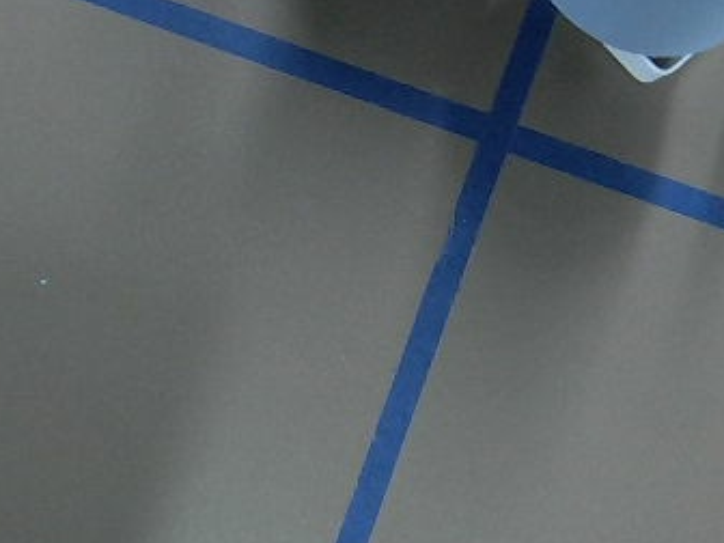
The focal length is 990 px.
The surface at (421, 7) has a depth from the camera of 33.4 centimeters.
From where the picture was taken, the surface at (67, 401) is about 32.1 centimeters away.
Judging by eye, the surface at (606, 285) is 34.5 centimeters from the camera.
From the lens, the surface at (134, 93) is about 32.3 centimeters away.
Relative to the camera, the surface at (707, 287) sits at a depth of 34.9 centimeters.
Going straight from the surface at (134, 93) to the surface at (576, 539) covers 20.9 centimeters.
